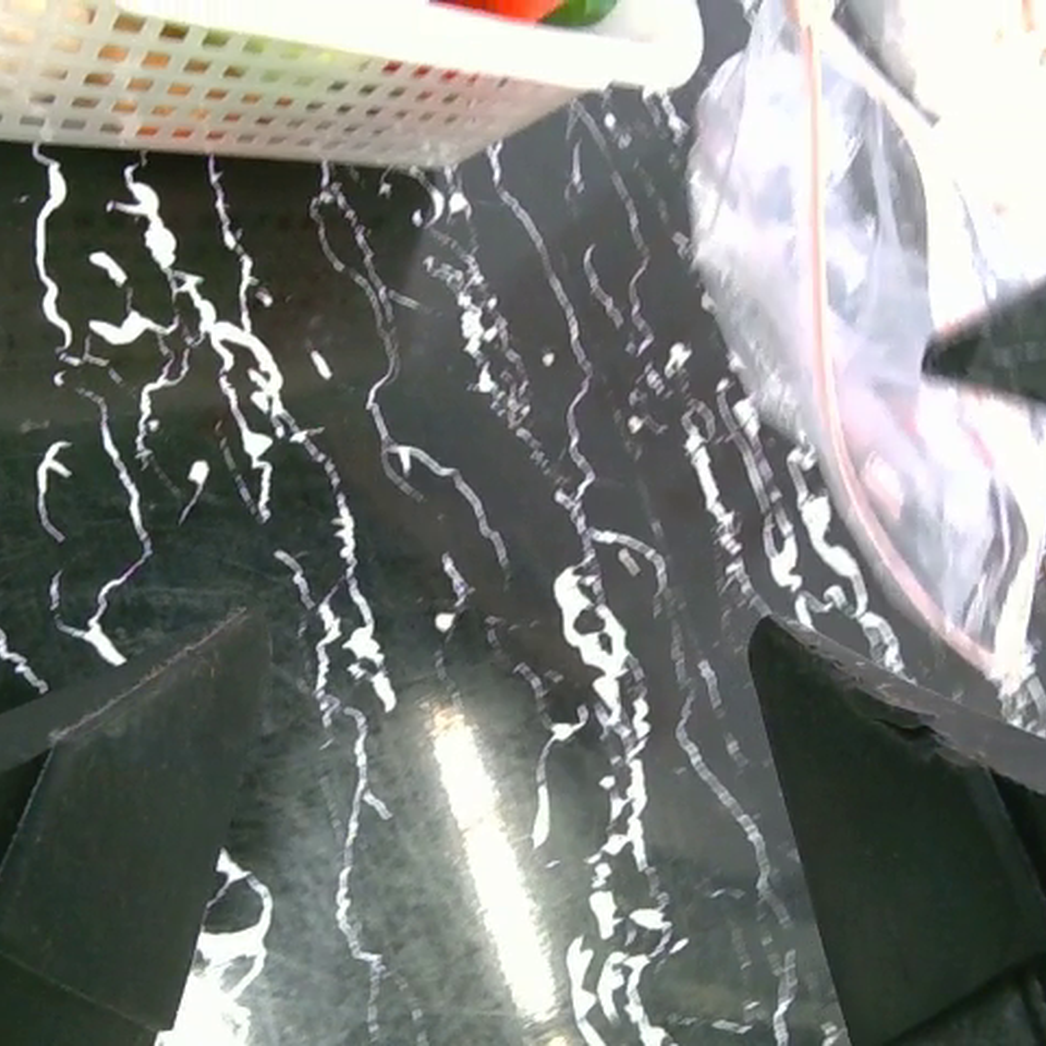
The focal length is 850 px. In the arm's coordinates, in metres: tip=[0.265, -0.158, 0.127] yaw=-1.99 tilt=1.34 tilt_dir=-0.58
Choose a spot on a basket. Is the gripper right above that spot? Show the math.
Basket: at (258, 75)
Going straight down, the gripper lands at: (273, 740)
Offset right in the image ≈ -0.051 m
Offset up in the image ≈ 0.161 m
Image right, in the arm's axes = (cos(yaw), sin(yaw)) = (cos(-1.99), sin(-1.99)) = (-0.407, -0.913)
Image up, in the arm's axes = (-sin(yaw), cos(yaw)) = (0.913, -0.407)
Move = offset right × image right + offset up × image up = -0.051 × (-0.407, -0.913) + 0.161 × (0.913, -0.407) = (0.168, -0.019) m
New position = tip + move = (0.265, -0.158) + (0.168, -0.019) = (0.433, -0.177) m
Distance to move = √(0.168² + (-0.019)²) = 0.169 m
Lined up (within 0.02 m)? 0.169 ≥ 0.02, so no
